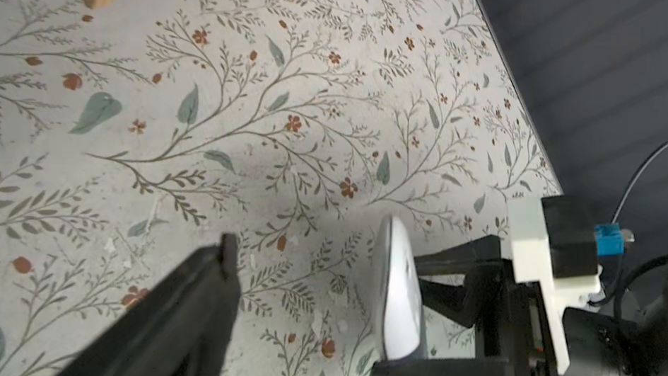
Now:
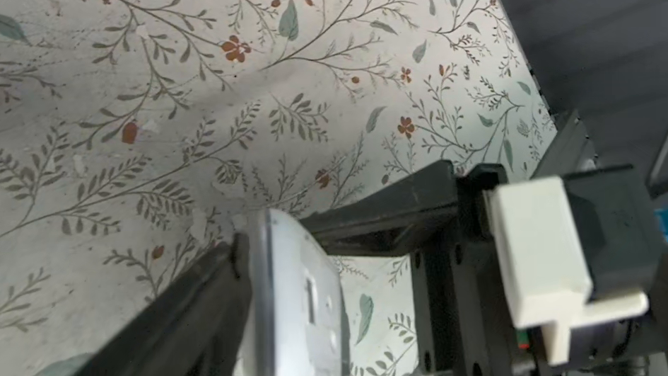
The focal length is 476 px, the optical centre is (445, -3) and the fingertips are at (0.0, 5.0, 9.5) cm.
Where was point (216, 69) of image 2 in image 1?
[335, 202]
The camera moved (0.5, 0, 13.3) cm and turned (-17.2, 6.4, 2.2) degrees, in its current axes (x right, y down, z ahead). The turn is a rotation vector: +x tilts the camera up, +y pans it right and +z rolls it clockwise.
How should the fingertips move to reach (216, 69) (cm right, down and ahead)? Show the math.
Same point in image 1: (335, 202)
Lens distortion: small
Corrected for the turn = (335, 202) rotated by (17.2, -6.4, -2.2) degrees = (293, 56)
Disparity in x = 293 - 216 = 77 px
Pixels from centre = 293 - 445 = -152 px
Depth = (focal length · move right - pixels from centre · move ahead) / disparity = (476 · 0.5 - (-152) · 13.3) / 77 = (238 - (-2021.6)) / 77 = 2259.6 / 77 = 29.3 cm
Right of the camera ≈ -14.2 cm
Down from the camera ≈ 4.2 cm
Offset = (right, down, depth) - fingertips = (-14.2, 4.2, 29.3) - (0.0, 5.0, 9.5) = (-14.2, -0.8, 19.8) cm
Between the fingers? no
